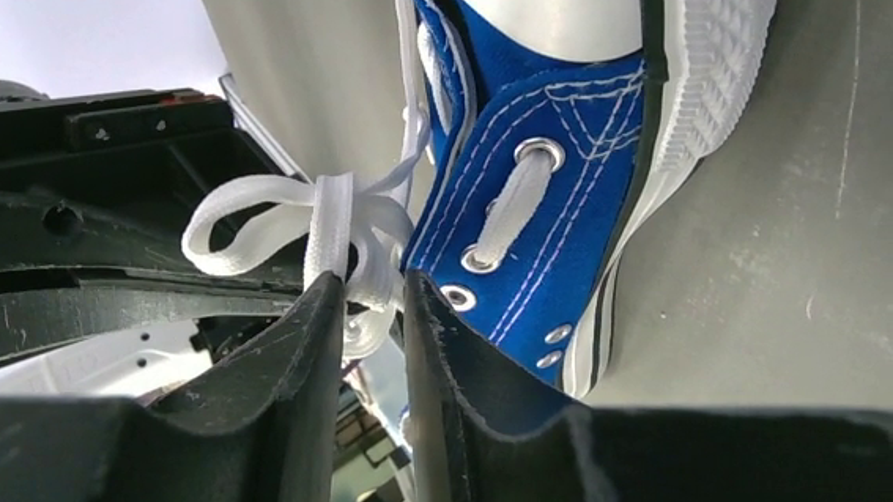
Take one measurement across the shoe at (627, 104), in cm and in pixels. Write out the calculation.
Real span ~ 7.3 cm
Opposite edges: (430, 104), (744, 104)
Apparent span = 744 - 430 = 314 px
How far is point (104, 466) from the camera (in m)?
0.031
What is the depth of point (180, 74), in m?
0.726
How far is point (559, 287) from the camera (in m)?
0.152
